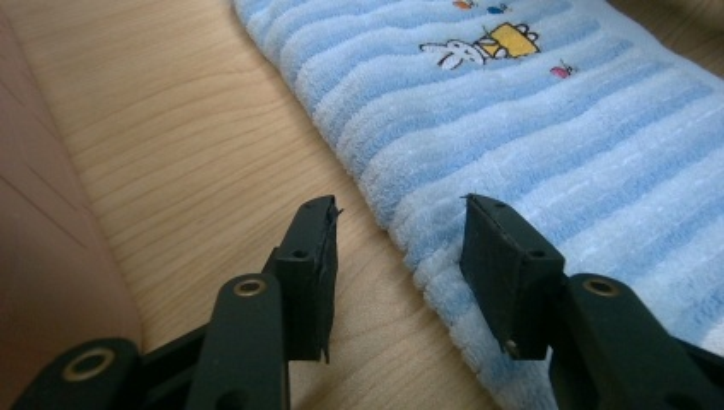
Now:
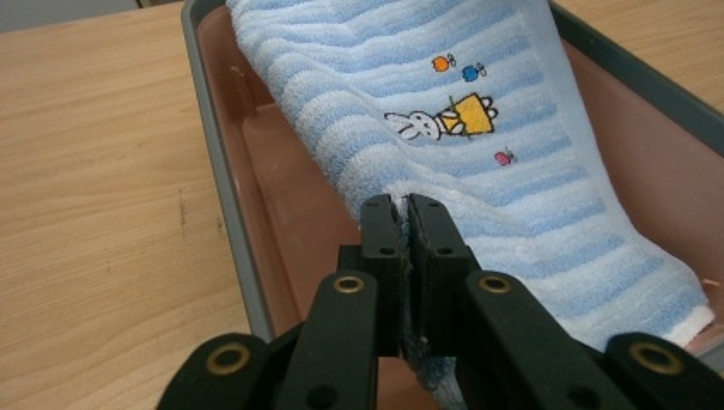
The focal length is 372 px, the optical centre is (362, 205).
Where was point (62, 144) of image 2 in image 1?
out of view
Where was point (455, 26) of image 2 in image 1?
out of view
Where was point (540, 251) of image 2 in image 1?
out of view
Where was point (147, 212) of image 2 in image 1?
out of view
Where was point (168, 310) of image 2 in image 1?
out of view
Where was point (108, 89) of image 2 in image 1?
out of view
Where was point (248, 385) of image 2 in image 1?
on the gripper
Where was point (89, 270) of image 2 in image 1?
out of view
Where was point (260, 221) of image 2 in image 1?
out of view
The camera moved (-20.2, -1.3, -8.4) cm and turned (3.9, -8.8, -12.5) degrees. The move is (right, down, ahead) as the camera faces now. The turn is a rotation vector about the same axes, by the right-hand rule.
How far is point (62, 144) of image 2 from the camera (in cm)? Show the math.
In image 1: out of view, so can't triangulate
Depth ~ 26.7 cm
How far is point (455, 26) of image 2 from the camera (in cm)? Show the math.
In image 1: out of view, so can't triangulate
Depth ~ 20.0 cm
